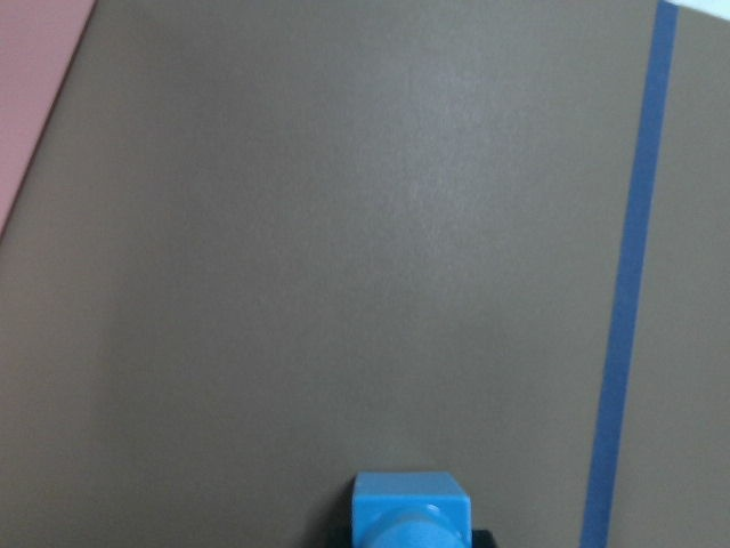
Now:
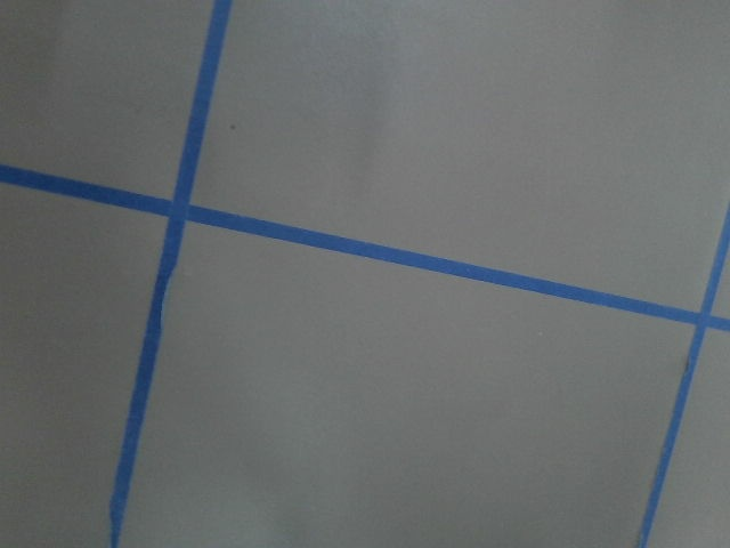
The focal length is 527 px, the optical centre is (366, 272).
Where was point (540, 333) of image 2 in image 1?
out of view
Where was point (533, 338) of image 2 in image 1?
out of view
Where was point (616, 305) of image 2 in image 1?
out of view
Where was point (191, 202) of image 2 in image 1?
out of view
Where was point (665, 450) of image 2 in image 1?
out of view
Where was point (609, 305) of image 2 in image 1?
out of view
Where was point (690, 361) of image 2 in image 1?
out of view
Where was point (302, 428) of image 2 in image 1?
out of view
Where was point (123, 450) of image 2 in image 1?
out of view
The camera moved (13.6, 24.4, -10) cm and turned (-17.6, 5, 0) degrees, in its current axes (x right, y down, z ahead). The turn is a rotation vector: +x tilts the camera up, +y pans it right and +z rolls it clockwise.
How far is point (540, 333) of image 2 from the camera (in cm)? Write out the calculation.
Same point in image 1: out of view, so can't triangulate
Estimated depth ≈ 38.8 cm
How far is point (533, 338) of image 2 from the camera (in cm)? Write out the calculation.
Same point in image 1: out of view, so can't triangulate
Estimated depth ≈ 38.7 cm
